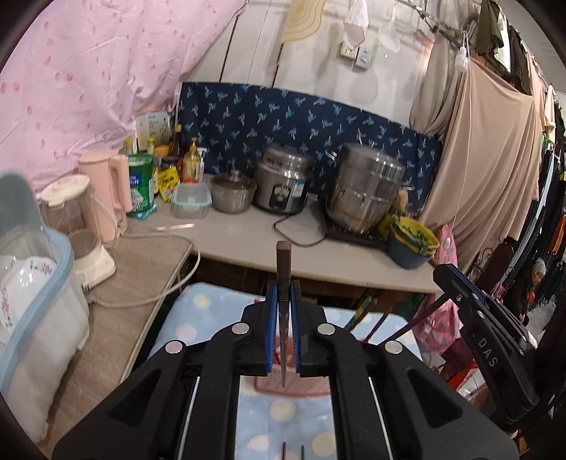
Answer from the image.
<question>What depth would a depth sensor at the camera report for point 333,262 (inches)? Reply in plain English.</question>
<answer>It's about 28.5 inches away.</answer>
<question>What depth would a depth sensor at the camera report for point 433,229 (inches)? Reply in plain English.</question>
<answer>It's about 41.8 inches away.</answer>
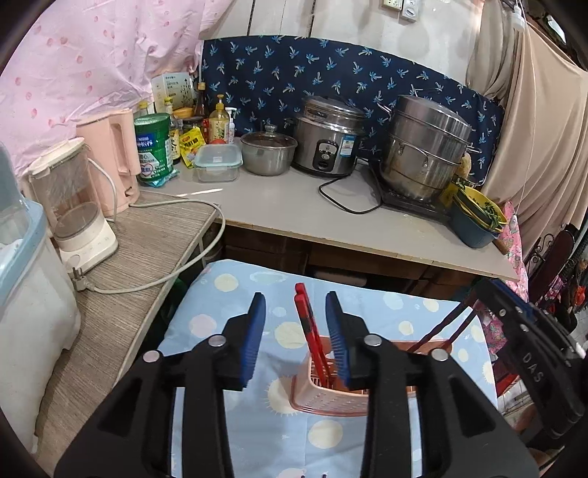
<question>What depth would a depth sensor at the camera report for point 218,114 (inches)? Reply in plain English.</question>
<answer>It's about 29.2 inches away.</answer>
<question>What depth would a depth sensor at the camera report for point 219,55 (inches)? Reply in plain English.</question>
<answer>It's about 28.2 inches away.</answer>
